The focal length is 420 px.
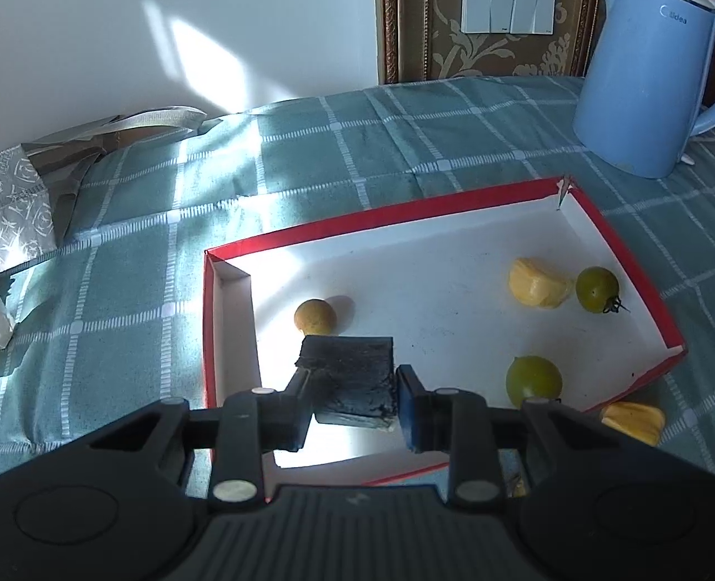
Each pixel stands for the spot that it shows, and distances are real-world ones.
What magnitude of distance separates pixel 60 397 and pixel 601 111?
1.951 ft

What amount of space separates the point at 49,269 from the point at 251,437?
387mm

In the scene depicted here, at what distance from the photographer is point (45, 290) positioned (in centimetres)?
31.7

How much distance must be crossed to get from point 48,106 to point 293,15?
427 mm

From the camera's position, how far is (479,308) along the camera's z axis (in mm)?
289

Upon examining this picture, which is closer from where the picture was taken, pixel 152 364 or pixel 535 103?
pixel 152 364

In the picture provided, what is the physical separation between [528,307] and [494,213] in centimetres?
9.2

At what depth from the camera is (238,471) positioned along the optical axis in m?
0.068

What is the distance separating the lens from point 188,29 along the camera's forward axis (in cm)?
48.7

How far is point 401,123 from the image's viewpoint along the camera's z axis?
0.444 meters

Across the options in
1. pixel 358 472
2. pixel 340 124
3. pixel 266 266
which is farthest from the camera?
pixel 340 124

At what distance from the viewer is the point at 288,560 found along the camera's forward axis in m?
0.048

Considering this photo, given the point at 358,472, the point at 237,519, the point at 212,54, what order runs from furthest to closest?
the point at 212,54 → the point at 358,472 → the point at 237,519

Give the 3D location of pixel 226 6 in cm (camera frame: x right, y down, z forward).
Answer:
(-19.0, -40.9, 47.6)

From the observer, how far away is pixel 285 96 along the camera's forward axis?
0.625 meters

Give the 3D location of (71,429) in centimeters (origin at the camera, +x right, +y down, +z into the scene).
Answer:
(-20.9, 10.5, 23.9)

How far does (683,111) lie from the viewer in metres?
0.323

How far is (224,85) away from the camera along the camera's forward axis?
0.579 metres

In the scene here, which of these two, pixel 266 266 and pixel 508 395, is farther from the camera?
pixel 266 266

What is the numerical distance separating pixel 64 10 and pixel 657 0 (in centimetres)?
74.9

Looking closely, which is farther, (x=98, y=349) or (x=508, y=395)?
(x=98, y=349)

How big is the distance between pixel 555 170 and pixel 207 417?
41.5 centimetres

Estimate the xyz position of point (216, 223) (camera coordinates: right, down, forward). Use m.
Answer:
(-0.127, -0.060, 0.356)
